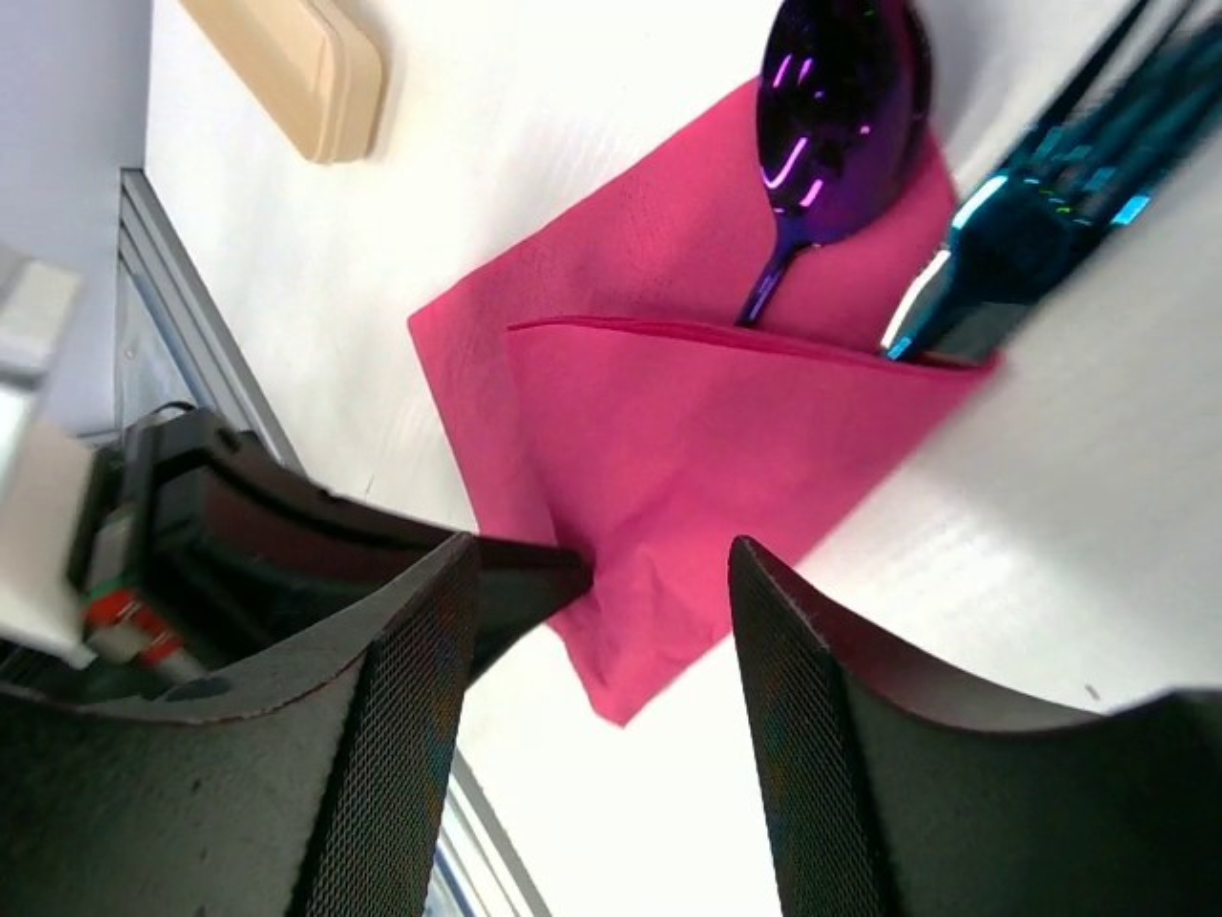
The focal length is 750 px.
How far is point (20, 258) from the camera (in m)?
0.141
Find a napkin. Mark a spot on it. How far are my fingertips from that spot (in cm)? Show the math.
Where the fingertips would meet: at (599, 548), depth ≈ 14.9 cm
Napkin: at (634, 430), depth ≈ 20.9 cm
Ahead = object depth - fingertip depth = 20.9 - 14.9 = 6.0 cm
Right of the fingertips ≈ 0.9 cm
Down from the fingertips ≈ -2.5 cm
Straight-line distance = √(ahead² + right² + down²) = √(6.0² + 0.9² + (-2.5)²) = 6.6 cm
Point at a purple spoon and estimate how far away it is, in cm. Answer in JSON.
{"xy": [846, 81], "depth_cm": 13.7}
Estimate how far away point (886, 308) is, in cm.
16.0
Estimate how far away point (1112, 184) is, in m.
0.125
